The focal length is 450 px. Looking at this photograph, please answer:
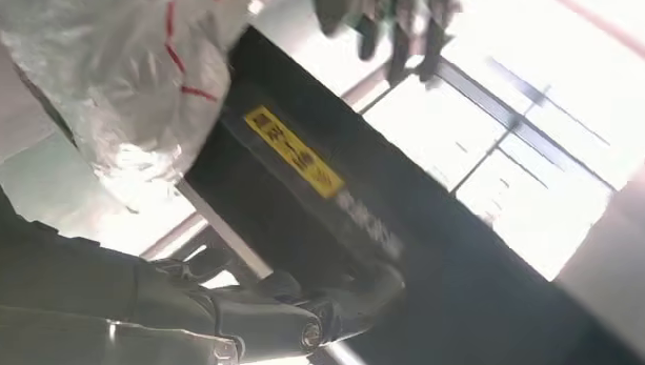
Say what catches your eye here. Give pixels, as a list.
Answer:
- package (120,58)

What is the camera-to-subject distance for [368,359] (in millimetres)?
281

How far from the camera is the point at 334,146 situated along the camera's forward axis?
1.078ft

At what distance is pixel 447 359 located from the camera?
0.962 feet

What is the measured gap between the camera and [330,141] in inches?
12.97

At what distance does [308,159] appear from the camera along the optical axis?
319 mm

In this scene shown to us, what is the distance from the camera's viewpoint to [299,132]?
325 mm

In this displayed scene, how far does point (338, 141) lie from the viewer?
1.086ft
